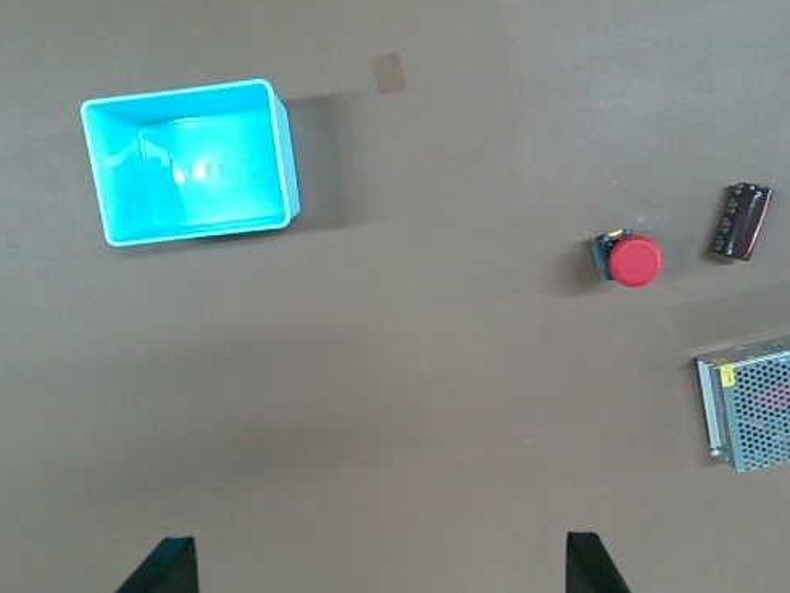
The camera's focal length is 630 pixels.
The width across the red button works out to 3.9cm.
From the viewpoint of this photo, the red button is 46.8cm away.
